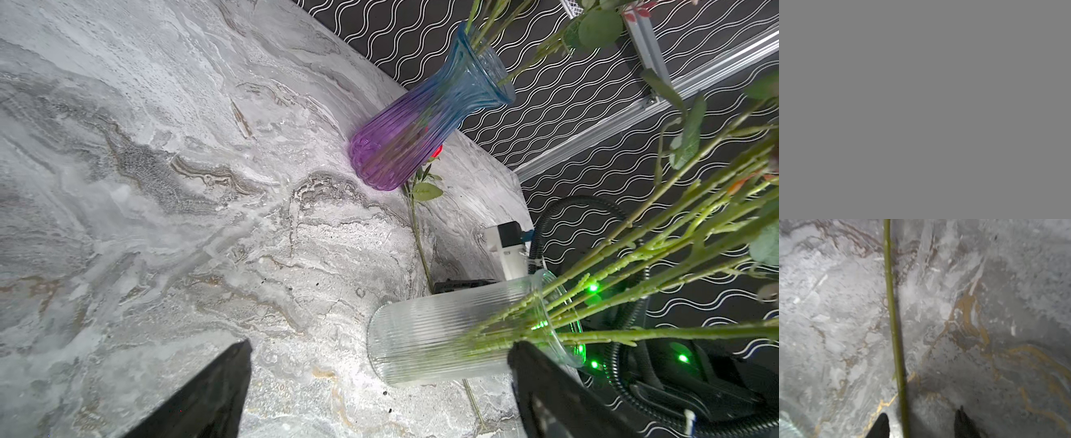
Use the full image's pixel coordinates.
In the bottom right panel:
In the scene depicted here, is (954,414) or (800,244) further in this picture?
(800,244)

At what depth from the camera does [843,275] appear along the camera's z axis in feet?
0.40

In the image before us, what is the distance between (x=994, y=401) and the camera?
97 mm

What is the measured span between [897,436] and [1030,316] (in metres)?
0.10

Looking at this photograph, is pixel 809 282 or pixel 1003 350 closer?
pixel 1003 350

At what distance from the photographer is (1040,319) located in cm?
9.5

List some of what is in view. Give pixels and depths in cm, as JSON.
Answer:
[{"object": "loose stem", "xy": [893, 311], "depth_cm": 11.1}]

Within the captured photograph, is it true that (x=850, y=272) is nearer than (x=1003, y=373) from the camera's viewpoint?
No

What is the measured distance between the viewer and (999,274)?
10.0 cm

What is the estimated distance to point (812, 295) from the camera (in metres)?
0.13

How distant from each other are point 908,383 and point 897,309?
0.04 meters

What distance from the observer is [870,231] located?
120 mm

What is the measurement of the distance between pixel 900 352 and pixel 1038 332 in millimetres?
78

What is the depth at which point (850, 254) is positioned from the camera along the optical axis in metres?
0.12

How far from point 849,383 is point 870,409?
0.069 feet

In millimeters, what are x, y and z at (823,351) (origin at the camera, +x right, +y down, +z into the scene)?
(-71, 15, 122)

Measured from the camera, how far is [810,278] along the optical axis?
0.13m

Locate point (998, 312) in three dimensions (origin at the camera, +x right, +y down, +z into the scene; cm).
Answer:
(4.1, -0.8, 9.9)
